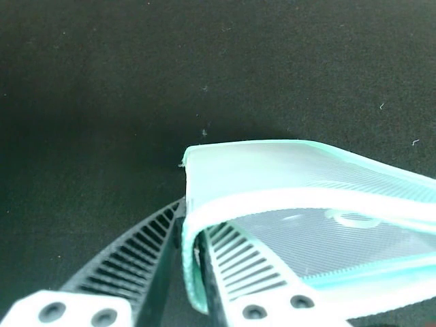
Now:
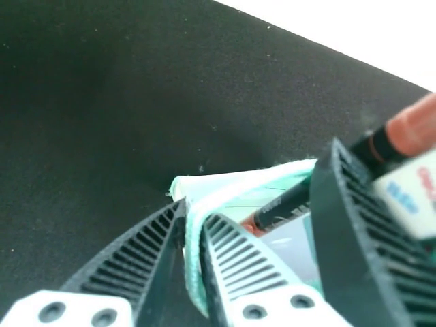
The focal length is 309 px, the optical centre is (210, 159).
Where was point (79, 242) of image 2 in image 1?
[113, 234]
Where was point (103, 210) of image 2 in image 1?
[125, 200]
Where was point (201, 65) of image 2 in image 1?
[174, 30]
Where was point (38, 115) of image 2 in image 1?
[40, 131]
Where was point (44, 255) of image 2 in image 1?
[87, 254]
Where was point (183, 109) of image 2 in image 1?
[169, 80]
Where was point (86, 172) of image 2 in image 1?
[99, 170]
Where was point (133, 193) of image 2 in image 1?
[148, 176]
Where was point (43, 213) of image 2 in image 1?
[75, 217]
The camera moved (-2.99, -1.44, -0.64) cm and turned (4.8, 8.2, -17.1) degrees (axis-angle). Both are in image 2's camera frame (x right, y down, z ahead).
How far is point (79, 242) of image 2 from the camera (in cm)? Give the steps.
Same point in image 1: (113, 234)
Lens distortion: small
With the camera's turn undone = (113, 234) rotated by (-4.8, -8.2, 17.1) degrees = (36, 226)
Disparity in x = 36 - 79 = -43 px
Pixels from centre = 36 - 210 = -174 px
Depth = (focal length · move right - pixels from centre · move ahead) / disparity = (309 · (-2.99) - (-174) · (-0.64)) / (-43) = (-923.91 - 111.36) / (-43) = -1035.27 / (-43) = 24.1 cm
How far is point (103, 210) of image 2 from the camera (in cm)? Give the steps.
Same point in image 1: (125, 200)
Lens distortion: small
With the camera's turn undone = (125, 200) rotated by (-4.8, -8.2, 17.1) degrees = (61, 194)
Disparity in x = 61 - 103 = -42 px
Pixels from centre = 61 - 210 = -149 px
Depth = (focal length · move right - pixels from centre · move ahead) / disparity = (309 · (-2.99) - (-149) · (-0.64)) / (-42) = (-923.91 - 95.36) / (-42) = -1019.27 / (-42) = 24.3 cm
